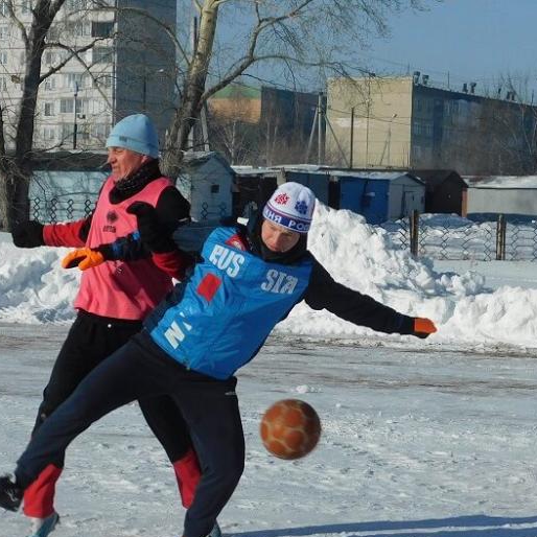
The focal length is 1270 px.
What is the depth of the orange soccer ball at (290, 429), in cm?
569.5
